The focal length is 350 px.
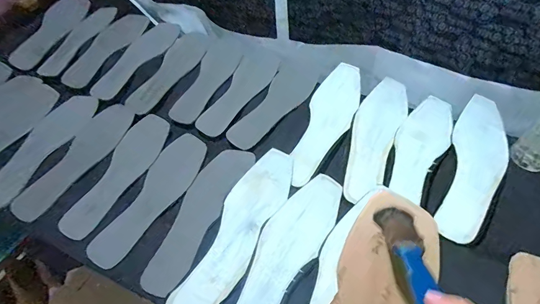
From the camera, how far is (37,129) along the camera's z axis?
2.214 feet

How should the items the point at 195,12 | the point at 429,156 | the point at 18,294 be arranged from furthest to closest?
the point at 18,294
the point at 195,12
the point at 429,156

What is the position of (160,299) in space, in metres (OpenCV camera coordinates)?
(-0.143, 0.192, 0.467)

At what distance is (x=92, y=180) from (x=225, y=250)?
0.924 ft

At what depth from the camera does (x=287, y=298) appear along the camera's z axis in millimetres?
458

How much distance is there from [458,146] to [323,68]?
411 millimetres

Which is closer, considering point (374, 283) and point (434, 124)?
point (374, 283)

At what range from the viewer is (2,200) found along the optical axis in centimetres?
58.9

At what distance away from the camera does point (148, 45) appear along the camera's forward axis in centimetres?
79.9

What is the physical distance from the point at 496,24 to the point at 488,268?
445 mm

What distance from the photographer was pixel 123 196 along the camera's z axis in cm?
57.6

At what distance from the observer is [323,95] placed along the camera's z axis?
650mm

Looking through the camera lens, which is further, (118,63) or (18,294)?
(18,294)

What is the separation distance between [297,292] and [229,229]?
0.421ft

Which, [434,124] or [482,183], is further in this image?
[434,124]

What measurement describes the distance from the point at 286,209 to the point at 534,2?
0.55 metres

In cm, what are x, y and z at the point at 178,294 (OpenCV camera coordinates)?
(-11.9, 18.6, 46.7)

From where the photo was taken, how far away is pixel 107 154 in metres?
0.61

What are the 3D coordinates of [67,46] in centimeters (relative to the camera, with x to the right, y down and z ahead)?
(-46.7, -24.4, 80.5)

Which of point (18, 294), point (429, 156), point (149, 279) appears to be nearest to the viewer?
point (149, 279)

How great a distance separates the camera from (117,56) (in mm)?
783

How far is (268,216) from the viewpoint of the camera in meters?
0.52

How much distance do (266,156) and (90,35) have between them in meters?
0.56
